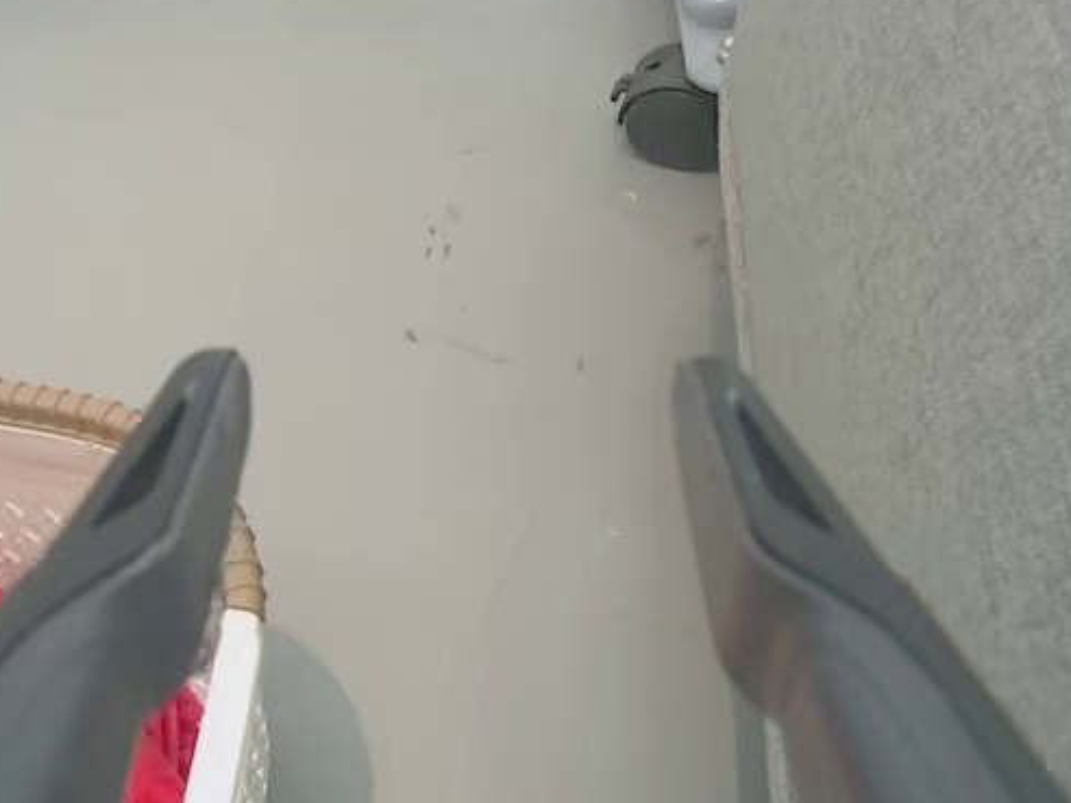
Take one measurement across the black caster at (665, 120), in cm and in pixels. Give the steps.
Actual span ≈ 5.8 cm
Opposite edges: (665, 46), (665, 166)
Apparent span = 166 - 46 = 120 px
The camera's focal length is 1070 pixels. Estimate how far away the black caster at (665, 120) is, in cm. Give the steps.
Distance from the camera = focal length * actual span / apparent span = 1070 * 5.8 / 120 = 51.7 cm
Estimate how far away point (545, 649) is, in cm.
39.1
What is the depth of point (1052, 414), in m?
0.14
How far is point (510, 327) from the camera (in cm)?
47.8
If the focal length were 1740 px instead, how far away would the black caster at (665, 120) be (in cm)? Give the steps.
Distance from the camera = focal length * actual span / apparent span = 1740 * 5.8 / 120 = 84.1 cm
